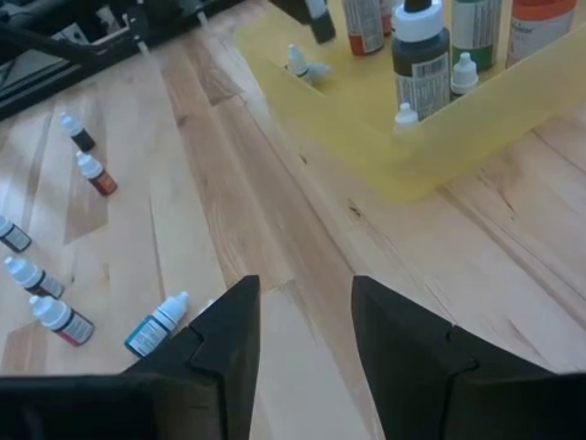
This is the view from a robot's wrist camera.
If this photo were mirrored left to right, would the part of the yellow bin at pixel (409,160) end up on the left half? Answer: yes
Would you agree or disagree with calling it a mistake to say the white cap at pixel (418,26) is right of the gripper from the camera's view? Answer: disagree
